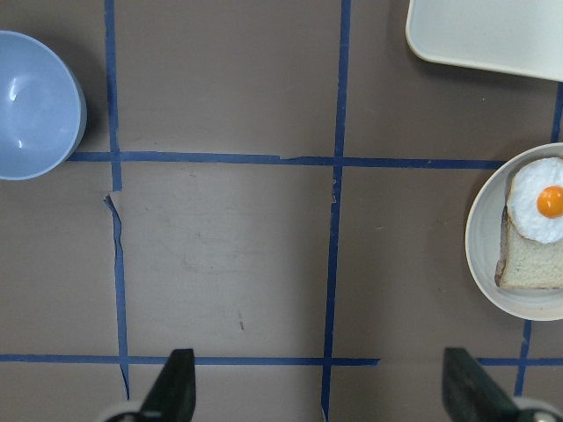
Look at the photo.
shift to point the gripper at the fried egg: 0.253 m right; 0.037 m up
TCP to the fried egg along tool axis: 0.282 m
